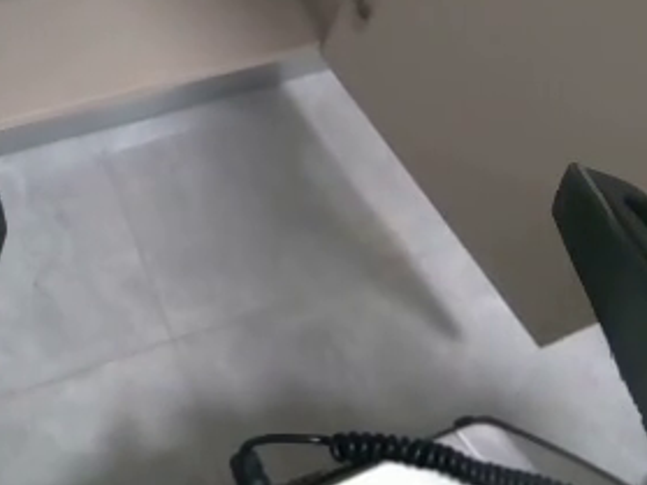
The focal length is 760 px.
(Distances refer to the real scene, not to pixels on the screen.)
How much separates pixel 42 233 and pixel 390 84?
0.408 meters

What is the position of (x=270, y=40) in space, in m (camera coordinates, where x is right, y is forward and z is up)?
(-0.062, 0.849, 0.228)

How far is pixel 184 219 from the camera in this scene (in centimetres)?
86.3

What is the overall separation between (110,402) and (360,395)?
274 mm

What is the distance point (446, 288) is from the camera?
93.0 centimetres

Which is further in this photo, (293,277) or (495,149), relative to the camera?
(293,277)

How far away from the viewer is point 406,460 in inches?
22.95

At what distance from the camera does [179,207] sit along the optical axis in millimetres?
864

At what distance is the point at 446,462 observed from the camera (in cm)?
59.1

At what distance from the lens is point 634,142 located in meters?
0.602

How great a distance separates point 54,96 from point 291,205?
1.007 feet

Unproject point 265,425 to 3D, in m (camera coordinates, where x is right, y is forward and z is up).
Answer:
(-0.064, 0.805, -0.194)

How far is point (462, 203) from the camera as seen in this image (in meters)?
0.796

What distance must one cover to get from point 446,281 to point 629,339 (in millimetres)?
823

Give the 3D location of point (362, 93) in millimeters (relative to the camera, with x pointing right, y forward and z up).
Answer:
(41, 851, 166)

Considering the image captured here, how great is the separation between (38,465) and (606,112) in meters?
0.602

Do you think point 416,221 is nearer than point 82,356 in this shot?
No

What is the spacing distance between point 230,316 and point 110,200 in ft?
0.624

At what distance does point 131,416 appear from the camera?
76.5cm

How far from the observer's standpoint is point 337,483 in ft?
1.836
